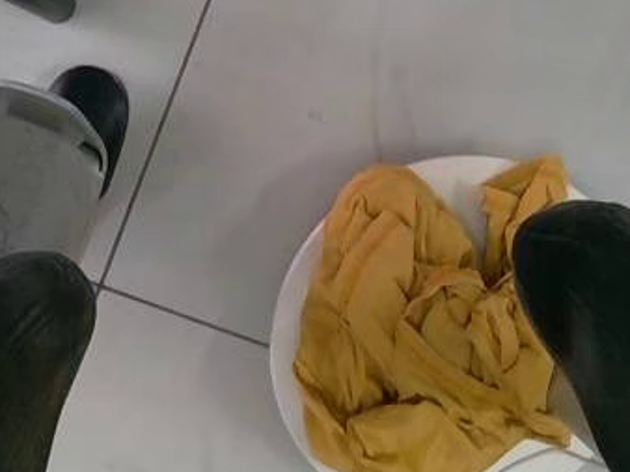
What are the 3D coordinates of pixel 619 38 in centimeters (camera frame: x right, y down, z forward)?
(25.4, -16.7, 65.4)

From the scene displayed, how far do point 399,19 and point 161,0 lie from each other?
7.62 inches

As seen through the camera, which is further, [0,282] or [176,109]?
[176,109]

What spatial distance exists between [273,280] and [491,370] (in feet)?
0.635

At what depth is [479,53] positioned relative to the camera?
0.632 metres

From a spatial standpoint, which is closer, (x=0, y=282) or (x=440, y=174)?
(x=0, y=282)

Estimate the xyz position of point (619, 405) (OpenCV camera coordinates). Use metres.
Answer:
(0.033, 0.018, 0.086)

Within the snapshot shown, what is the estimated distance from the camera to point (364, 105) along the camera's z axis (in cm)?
62.0

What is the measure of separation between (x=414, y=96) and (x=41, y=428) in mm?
570

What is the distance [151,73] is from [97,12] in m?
0.063

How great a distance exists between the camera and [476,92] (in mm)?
637

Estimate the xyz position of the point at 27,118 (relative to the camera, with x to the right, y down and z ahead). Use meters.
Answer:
(-0.116, -0.047, 0.289)

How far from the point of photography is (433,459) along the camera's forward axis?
1.836 ft

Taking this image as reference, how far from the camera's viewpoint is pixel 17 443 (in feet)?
0.247

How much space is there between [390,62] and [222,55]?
13.8 cm

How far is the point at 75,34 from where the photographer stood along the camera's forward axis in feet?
1.859

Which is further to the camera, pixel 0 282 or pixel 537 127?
pixel 537 127

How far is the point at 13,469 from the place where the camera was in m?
0.074

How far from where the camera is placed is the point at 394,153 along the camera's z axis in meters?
0.628

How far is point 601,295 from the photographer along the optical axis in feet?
0.289
